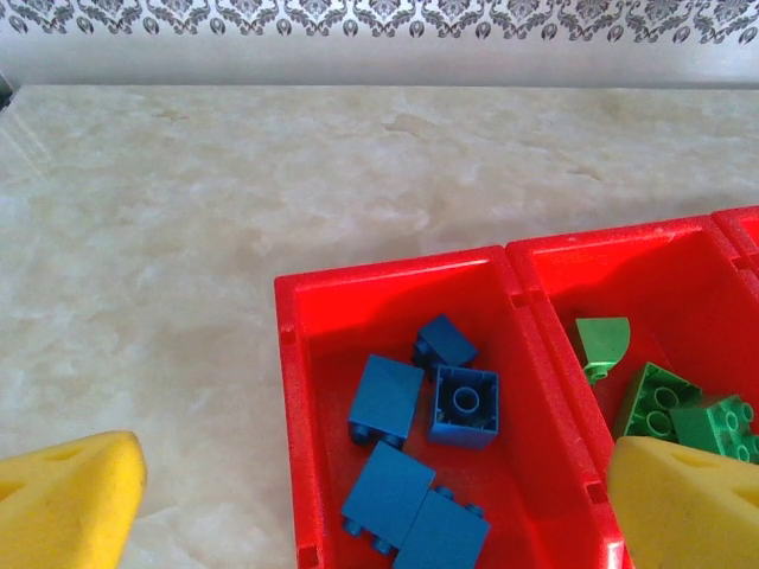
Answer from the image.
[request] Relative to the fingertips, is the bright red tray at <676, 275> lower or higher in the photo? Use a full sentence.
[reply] In the photo, the bright red tray at <676, 275> appears higher than the fingertips.
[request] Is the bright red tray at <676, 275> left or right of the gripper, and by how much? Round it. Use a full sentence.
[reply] To be in line with the bright red tray at <676, 275>, the fingertips should slide 18 cm to the right.
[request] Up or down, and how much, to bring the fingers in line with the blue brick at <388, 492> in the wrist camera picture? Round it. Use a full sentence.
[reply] In the tool frame, the up-or-down offset from the tool line to the blue brick at <388, 492> is 11 cm down.
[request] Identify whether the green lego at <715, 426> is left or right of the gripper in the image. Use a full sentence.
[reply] The green lego at <715, 426> is positioned to the gripper's right.
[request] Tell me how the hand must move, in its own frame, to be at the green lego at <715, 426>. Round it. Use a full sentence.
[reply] Go 17 cm to the right, 9 cm down and 10 cm forward.
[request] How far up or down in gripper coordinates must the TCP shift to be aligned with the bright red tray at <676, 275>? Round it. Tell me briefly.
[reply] You'd move 4 cm down.
